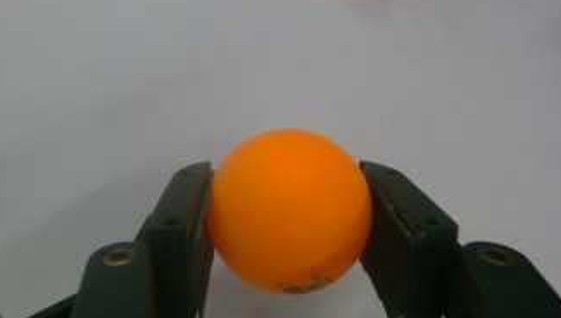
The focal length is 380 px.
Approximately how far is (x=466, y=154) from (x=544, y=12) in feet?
0.595

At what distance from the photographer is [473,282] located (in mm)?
63

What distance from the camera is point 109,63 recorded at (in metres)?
0.174

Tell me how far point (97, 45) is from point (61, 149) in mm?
62

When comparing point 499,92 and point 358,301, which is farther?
point 499,92

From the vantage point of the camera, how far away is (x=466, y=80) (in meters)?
0.233

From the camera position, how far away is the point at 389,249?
0.079m

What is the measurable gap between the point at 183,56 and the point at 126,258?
144 millimetres

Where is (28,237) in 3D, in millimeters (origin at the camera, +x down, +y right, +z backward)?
(28, -89, -124)

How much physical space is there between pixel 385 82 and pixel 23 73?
7.16 inches

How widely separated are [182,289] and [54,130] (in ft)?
0.373

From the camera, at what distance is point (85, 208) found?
0.441ft

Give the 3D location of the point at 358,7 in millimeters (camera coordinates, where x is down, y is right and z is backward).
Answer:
(-97, 49, -248)

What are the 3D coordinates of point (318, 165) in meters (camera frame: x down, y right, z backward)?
(0.001, 0.008, -0.078)

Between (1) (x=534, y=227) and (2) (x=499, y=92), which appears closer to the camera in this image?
(1) (x=534, y=227)

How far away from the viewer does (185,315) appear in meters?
0.072

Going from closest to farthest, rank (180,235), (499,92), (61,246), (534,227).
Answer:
(180,235) → (61,246) → (534,227) → (499,92)

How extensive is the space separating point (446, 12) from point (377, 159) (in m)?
0.150

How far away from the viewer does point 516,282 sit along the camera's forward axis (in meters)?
0.062

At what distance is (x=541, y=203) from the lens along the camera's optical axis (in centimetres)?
19.4

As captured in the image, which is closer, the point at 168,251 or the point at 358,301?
the point at 168,251

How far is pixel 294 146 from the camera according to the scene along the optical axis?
0.081 m

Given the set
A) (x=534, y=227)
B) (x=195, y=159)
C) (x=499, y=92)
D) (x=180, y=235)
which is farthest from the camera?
(x=499, y=92)
